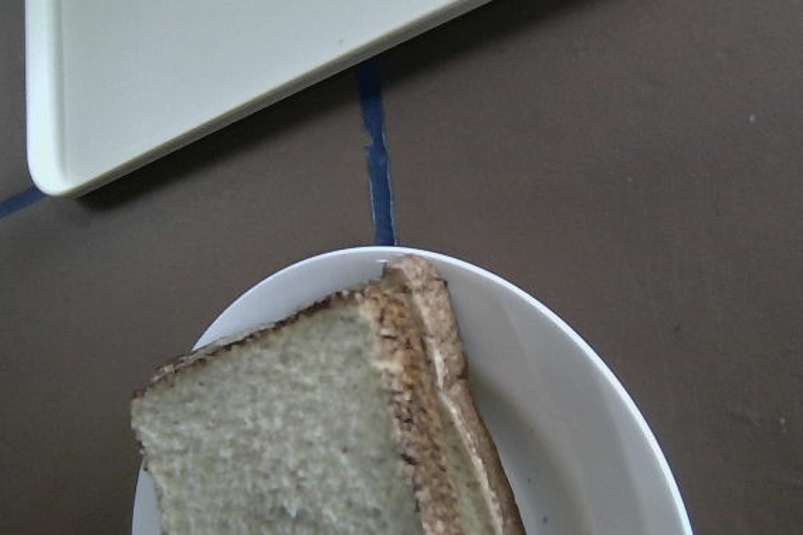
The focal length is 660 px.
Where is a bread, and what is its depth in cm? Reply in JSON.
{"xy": [338, 508], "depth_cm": 16.9}
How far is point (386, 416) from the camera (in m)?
0.164
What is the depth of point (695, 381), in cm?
18.5
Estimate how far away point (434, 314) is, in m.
0.181
